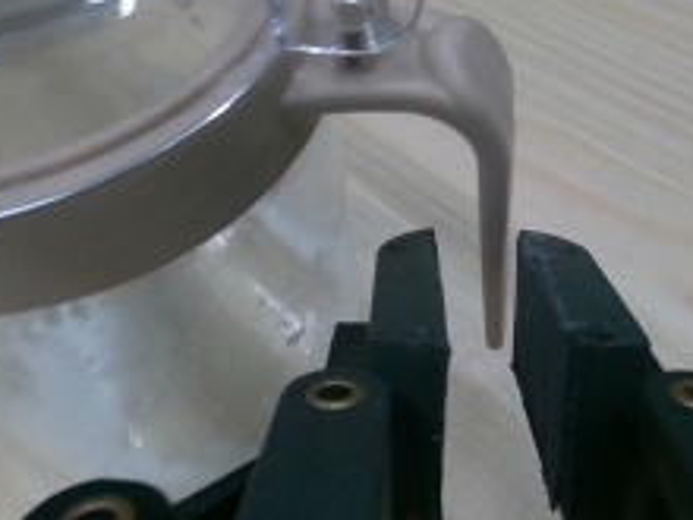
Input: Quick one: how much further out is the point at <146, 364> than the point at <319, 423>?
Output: About 8.0 cm.
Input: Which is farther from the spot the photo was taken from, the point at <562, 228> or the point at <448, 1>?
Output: The point at <448, 1>.
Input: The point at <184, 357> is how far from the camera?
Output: About 14.9 cm.
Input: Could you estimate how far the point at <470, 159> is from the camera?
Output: About 19.2 cm.
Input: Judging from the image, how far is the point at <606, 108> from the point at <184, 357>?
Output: About 14.0 cm.
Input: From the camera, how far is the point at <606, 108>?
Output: About 20.0 cm.
